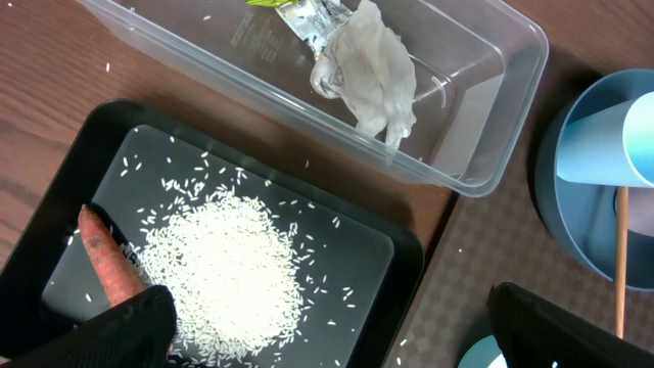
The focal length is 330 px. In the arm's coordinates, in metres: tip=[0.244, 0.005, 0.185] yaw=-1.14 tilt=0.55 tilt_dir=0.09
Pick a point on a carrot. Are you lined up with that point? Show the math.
Carrot: at (107, 267)
Going straight down, the gripper lands at: (282, 236)
Gap right in the image ≈ -0.128 m
Gap up in the image ≈ -0.019 m
Image right, in the arm's axes = (cos(yaw), sin(yaw)) = (cos(-1.14), sin(-1.14)) = (0.418, -0.909)
Image up, in the arm's axes = (-sin(yaw), cos(yaw)) = (0.909, 0.418)
Move = gap right × image right + gap up × image up = -0.128 × (0.418, -0.909) + (-0.019) × (0.909, 0.418) = (-0.071, 0.108) m
Goal = tip + move = (0.244, 0.005) + (-0.071, 0.108) = (0.173, 0.113) m
Distance to move = √((-0.071)² + 0.108²) = 0.129 m
Lined up (within 0.02 m)? 0.129 ≥ 0.02, so no
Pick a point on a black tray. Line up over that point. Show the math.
Black tray: at (410, 255)
Going straight down, the gripper lands at: (282, 236)
Gap right in the image ≈ 0.110 m
Gap up in the image ≈ -0.015 m
Image right, in the arm's axes = (cos(yaw), sin(yaw)) = (cos(-1.14), sin(-1.14)) = (0.418, -0.909)
Image up, in the arm's axes = (-sin(yaw), cos(yaw)) = (0.909, 0.418)
Move = gap right × image right + gap up × image up = 0.110 × (0.418, -0.909) + (-0.015) × (0.909, 0.418) = (0.032, -0.106) m
Goal = tip + move = (0.244, 0.005) + (0.032, -0.106) = (0.276, -0.101) m
Distance to move = √(0.032² + (-0.106)²) = 0.111 m
Lined up already (within 0.02 m)? 0.111 ≥ 0.02, so no
